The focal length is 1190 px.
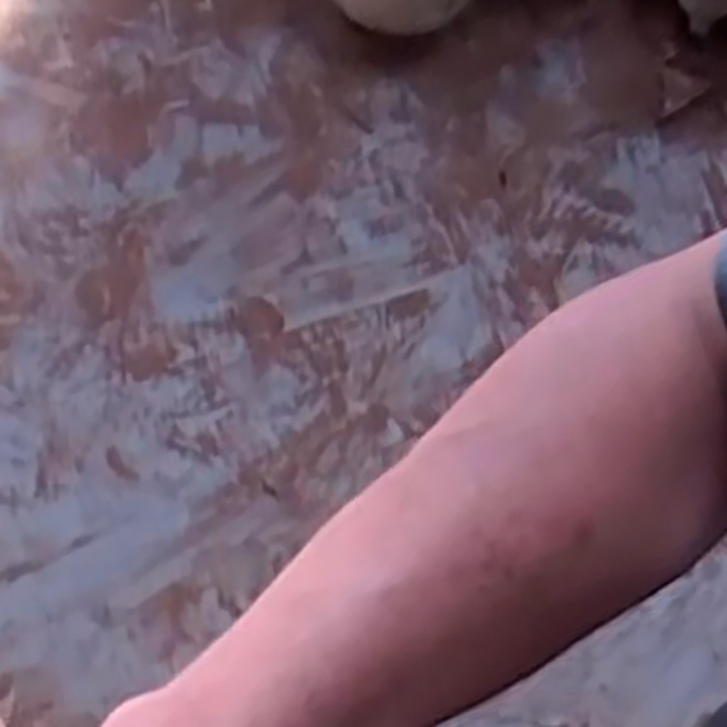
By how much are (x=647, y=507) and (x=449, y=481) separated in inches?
2.30

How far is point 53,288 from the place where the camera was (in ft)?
4.865

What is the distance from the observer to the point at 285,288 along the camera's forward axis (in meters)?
1.503

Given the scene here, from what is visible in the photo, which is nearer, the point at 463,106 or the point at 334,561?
the point at 334,561

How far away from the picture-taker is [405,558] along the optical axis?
33.4 centimetres

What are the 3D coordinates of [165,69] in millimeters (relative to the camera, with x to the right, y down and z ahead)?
(-279, -413, 1640)

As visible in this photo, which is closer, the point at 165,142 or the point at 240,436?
the point at 240,436

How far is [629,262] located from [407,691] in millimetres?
1280

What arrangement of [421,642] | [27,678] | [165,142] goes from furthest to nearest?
[165,142] > [27,678] > [421,642]

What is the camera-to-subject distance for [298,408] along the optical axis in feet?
4.732

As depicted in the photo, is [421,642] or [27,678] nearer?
[421,642]

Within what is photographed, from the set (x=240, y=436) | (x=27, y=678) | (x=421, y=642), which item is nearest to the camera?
(x=421, y=642)

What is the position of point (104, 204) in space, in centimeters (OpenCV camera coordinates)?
(-34.3, -21.0, 154.4)

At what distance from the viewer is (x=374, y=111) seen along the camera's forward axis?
5.312 feet

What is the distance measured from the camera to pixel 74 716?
1.273m

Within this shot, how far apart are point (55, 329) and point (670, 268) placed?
120.6 cm

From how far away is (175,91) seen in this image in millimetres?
1626

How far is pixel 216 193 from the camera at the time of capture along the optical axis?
155.9 centimetres

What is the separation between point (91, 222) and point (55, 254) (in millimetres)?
69

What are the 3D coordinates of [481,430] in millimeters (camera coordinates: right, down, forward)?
(34, 19, 353)

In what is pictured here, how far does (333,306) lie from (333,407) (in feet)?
0.437

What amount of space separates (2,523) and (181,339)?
308 mm

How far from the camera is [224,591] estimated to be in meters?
1.358
